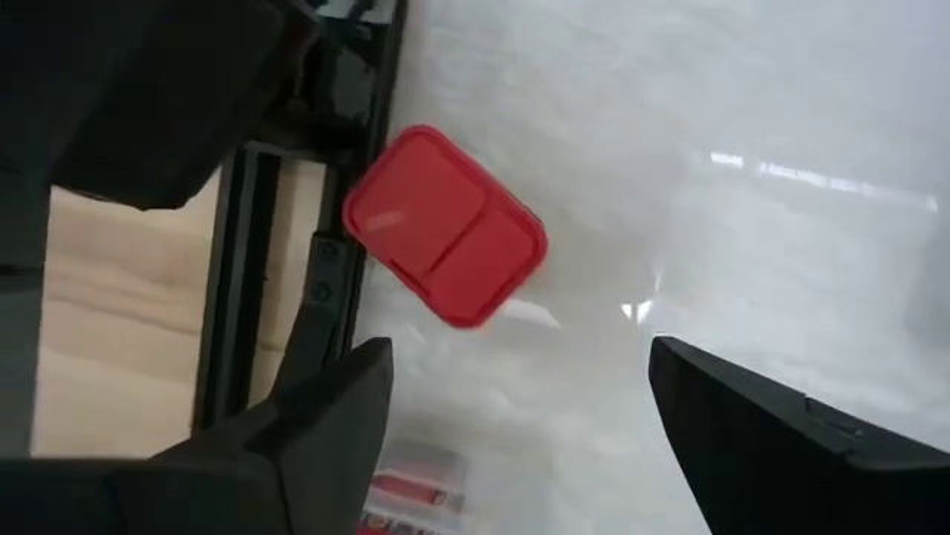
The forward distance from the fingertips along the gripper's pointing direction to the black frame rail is 0.11 m.
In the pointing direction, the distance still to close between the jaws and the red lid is 0.07 m.
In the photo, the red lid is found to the left of the gripper.
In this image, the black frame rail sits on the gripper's left.
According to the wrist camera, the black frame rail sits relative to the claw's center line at 0.04 m up.
